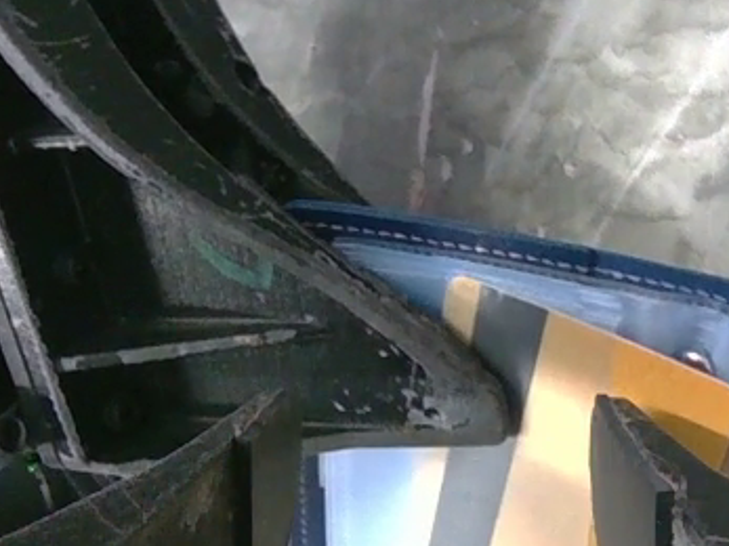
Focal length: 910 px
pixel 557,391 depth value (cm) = 15.6
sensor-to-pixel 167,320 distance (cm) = 17.1
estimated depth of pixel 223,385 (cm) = 17.4
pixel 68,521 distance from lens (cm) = 9.8
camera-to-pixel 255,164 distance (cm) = 17.8
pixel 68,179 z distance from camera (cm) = 16.6
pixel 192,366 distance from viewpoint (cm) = 17.4
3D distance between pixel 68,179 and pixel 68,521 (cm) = 8.2
